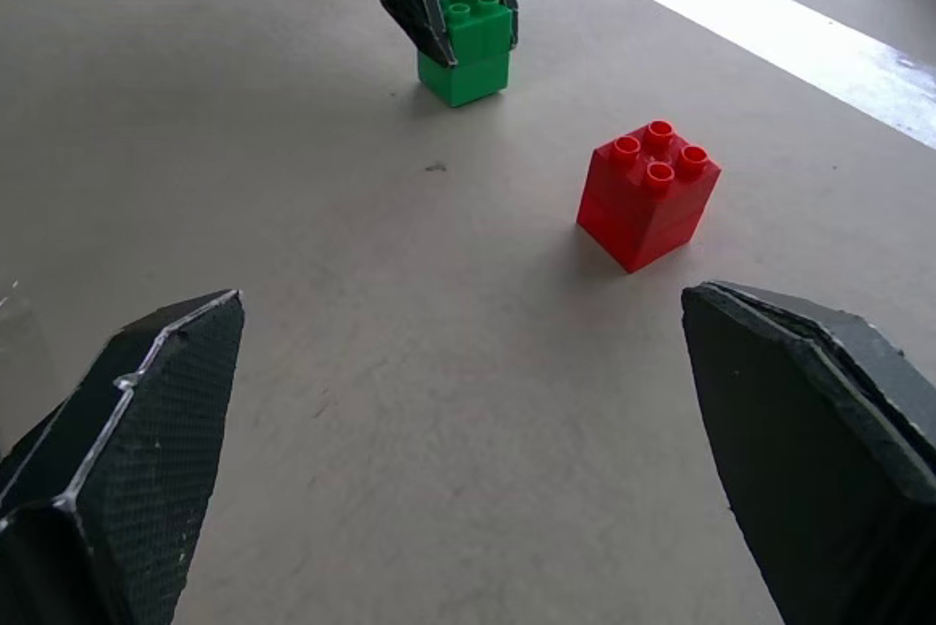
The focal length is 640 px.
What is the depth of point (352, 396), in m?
0.201
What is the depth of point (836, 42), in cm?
31.2
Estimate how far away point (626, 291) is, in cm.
22.2
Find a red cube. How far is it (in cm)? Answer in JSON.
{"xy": [651, 181], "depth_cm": 20.4}
